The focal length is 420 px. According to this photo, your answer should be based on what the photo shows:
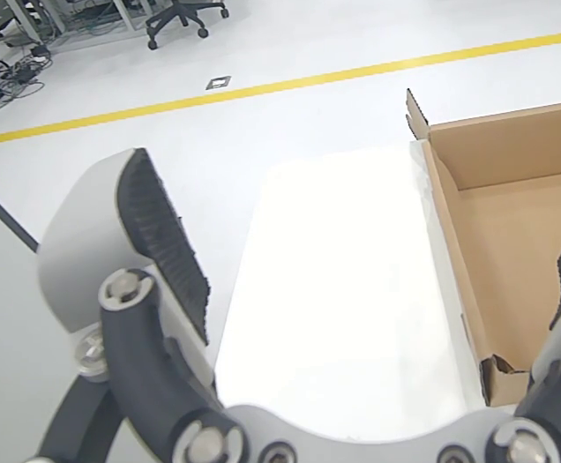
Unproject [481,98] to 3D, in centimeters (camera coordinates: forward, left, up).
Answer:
(162.6, -84.4, 55.8)

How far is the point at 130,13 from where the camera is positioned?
354.6 centimetres

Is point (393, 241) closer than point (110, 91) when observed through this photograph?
Yes

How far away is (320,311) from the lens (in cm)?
36.9

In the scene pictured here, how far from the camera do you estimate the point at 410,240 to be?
0.389 meters

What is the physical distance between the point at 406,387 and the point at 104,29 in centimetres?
400.6

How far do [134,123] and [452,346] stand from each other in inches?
87.67

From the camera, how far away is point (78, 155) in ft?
7.252

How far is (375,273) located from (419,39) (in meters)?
2.135

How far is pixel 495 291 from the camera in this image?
318 millimetres

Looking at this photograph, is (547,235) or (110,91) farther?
(110,91)

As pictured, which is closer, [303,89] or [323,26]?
[303,89]

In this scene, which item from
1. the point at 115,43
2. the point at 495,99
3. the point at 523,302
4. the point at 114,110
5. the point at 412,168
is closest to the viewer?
the point at 523,302

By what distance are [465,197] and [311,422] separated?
0.241 m

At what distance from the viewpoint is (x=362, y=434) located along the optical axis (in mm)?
292

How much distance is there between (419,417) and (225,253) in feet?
3.979

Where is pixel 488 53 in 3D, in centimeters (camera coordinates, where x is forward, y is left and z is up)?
(182.3, -99.9, 86.1)

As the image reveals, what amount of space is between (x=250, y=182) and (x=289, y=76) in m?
0.828

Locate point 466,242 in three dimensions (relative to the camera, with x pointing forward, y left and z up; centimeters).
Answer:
(35.5, -16.2, -1.2)

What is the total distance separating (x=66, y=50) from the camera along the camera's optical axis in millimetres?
3438

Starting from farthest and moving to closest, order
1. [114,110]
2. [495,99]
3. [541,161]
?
[114,110] → [495,99] → [541,161]

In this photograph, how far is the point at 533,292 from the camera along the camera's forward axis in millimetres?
305

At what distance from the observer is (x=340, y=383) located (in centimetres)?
32.3
